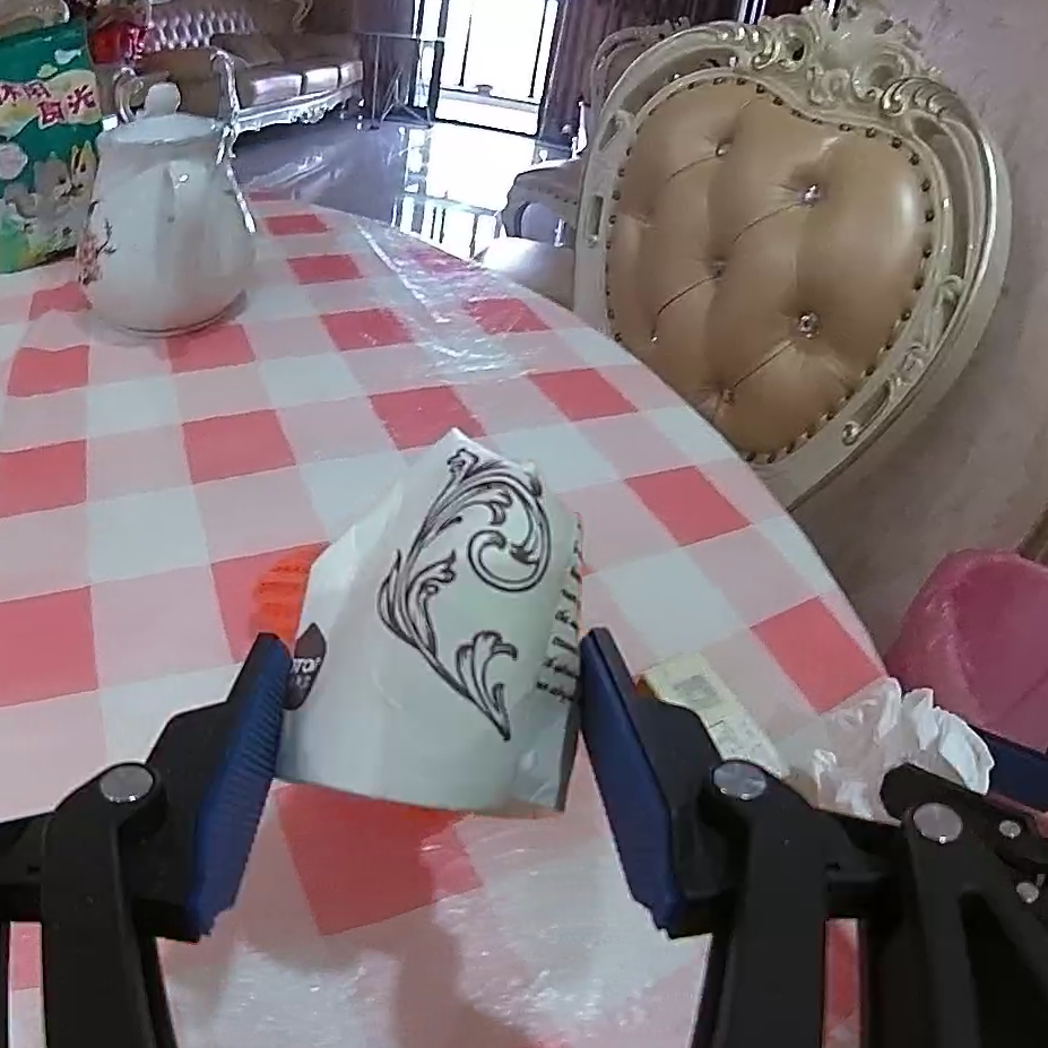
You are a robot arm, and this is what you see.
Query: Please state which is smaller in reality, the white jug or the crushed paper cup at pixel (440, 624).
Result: crushed paper cup
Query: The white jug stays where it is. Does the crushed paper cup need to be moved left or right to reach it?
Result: left
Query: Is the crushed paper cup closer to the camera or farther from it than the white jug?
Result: closer
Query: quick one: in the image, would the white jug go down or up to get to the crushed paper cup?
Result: down
